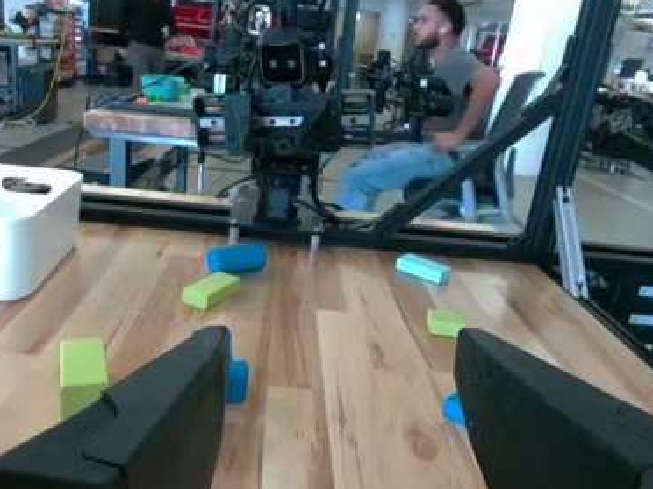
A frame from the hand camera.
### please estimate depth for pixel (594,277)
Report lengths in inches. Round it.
33

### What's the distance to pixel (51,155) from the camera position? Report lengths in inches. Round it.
149

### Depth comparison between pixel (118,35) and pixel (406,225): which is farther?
pixel (118,35)

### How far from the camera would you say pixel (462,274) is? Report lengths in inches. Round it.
29

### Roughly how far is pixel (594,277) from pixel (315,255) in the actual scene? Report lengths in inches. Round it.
17

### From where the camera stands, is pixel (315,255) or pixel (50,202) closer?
pixel (50,202)

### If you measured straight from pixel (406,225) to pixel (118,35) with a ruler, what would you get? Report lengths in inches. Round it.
160

